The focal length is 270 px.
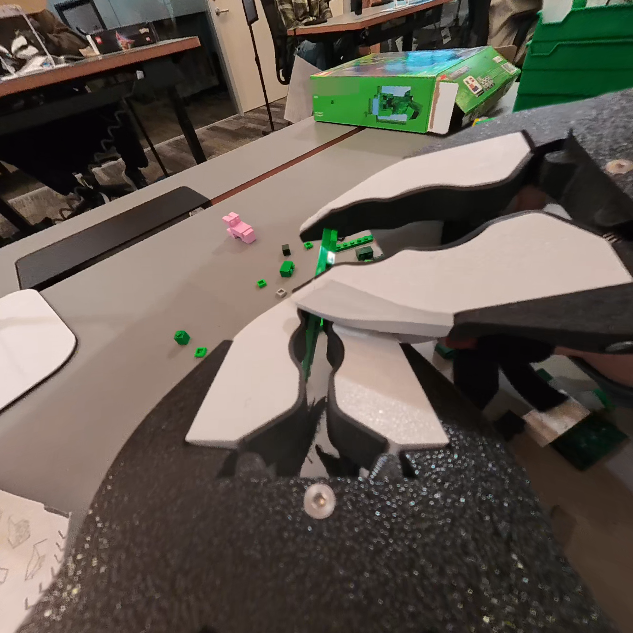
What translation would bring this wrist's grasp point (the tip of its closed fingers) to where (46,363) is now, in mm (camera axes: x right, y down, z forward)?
(-235, 50, 87)

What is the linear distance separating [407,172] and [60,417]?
11.07 inches

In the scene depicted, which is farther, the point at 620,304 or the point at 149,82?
the point at 149,82

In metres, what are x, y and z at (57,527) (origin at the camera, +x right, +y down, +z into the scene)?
(-0.137, 0.112, 0.141)

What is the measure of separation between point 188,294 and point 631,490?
1.113 feet

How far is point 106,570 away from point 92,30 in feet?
9.125

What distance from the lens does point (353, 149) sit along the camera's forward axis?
0.461 meters

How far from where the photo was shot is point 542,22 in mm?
323

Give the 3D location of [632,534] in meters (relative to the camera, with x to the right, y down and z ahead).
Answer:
(0.146, 0.101, 0.123)

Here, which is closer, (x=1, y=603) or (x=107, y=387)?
(x=1, y=603)

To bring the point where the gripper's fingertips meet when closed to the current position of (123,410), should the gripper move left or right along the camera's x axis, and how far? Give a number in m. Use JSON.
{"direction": "left", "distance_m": 0.143}

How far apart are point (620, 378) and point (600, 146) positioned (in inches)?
3.20

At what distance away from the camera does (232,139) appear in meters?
2.935

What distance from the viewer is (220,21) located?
115.96 inches

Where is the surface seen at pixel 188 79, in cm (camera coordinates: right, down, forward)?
(-147.9, -273.1, 306.6)

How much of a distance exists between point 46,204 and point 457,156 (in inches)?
136.07

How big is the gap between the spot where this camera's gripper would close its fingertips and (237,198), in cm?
32.4

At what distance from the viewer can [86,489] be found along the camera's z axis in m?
0.166

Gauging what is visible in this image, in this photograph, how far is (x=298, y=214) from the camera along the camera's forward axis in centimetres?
34.7

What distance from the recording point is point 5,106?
102.8cm

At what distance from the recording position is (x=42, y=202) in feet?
7.880

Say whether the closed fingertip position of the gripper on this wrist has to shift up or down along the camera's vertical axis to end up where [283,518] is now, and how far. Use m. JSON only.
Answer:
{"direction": "down", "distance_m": 0.045}

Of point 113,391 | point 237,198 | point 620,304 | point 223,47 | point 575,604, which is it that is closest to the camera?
point 575,604

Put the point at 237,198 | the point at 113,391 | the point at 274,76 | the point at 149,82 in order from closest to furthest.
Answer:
the point at 113,391 → the point at 237,198 → the point at 149,82 → the point at 274,76

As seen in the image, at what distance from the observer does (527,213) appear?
8.0 cm

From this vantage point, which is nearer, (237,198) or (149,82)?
(237,198)

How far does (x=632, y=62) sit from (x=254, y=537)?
1.812 ft
